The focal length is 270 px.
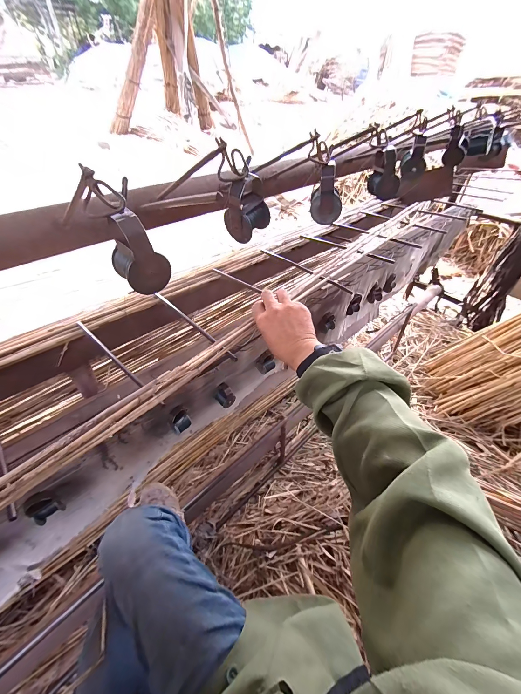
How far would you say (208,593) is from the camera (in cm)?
37.7

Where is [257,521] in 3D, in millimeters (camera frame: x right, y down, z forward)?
(-9, 639, 992)

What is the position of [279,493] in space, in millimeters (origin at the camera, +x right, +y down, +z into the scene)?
(75, 577, 1073)

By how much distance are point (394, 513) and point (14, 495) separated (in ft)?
1.088

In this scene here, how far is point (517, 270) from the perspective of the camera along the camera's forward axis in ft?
4.941

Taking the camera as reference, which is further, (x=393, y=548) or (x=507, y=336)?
(x=507, y=336)

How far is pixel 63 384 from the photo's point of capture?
0.707 m

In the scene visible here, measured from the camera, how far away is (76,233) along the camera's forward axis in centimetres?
46.3

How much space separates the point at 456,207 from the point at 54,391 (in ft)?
6.293

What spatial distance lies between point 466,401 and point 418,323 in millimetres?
731

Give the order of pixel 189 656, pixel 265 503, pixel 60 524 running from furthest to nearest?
pixel 265 503
pixel 60 524
pixel 189 656

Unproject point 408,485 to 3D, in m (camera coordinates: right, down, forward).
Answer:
(0.115, 0.108, 0.212)

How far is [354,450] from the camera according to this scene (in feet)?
0.925

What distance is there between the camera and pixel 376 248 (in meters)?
1.049

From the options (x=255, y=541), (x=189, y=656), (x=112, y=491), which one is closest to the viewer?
(x=189, y=656)

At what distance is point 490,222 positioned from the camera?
2155mm

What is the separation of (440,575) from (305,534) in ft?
3.037

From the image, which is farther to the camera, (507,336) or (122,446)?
(507,336)

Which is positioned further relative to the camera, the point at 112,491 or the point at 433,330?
the point at 433,330

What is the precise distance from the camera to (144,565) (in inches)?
13.96

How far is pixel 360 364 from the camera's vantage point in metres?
0.301

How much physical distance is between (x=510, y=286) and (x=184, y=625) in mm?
2074

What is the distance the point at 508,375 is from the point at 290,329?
1335 mm
